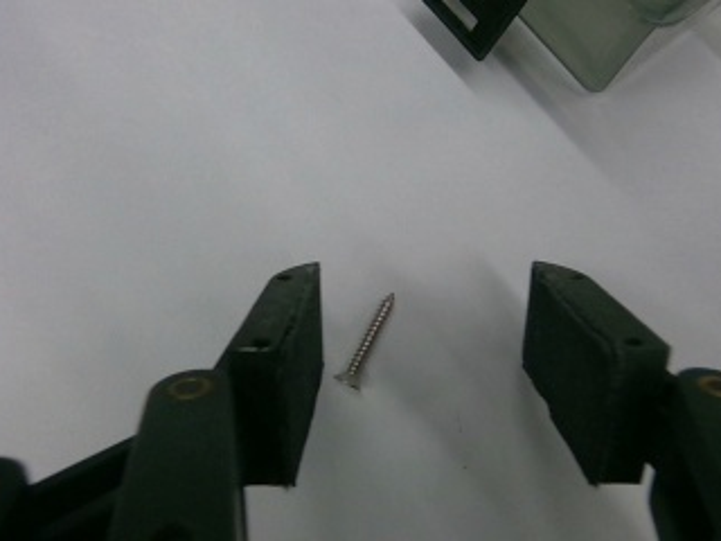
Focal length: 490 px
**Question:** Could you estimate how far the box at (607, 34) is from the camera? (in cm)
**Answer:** 10.4 cm

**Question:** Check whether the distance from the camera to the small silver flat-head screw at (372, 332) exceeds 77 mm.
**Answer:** yes

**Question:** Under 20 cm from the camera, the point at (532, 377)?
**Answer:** yes

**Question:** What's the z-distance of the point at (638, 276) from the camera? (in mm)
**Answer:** 116 mm

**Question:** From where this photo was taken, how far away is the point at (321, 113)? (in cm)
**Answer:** 13.0 cm

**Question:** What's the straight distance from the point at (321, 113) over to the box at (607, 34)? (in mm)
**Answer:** 70 mm

